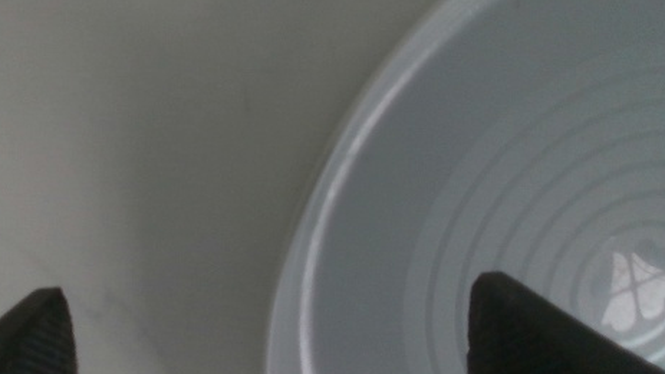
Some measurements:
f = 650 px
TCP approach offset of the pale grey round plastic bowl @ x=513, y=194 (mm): 32
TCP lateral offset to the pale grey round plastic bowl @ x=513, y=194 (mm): right 53
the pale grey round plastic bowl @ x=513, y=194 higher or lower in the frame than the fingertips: higher
